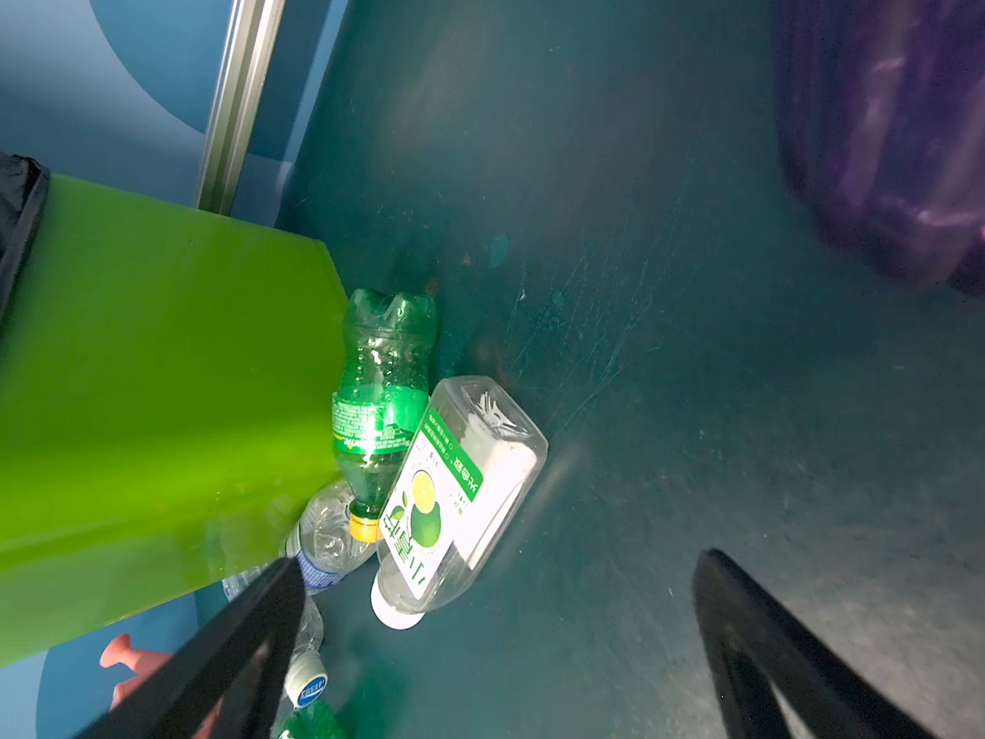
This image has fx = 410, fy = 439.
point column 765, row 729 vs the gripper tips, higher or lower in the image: Lower.
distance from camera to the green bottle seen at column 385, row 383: 10.3 in.
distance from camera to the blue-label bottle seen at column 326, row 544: 11.4 in.
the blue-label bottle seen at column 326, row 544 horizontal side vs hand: Left.
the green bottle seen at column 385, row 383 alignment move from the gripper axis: 2.4 in left / 2.0 in down.
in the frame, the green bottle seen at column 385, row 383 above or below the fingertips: Above.
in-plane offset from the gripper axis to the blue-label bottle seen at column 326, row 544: 4.3 in left / 6.4 in down.
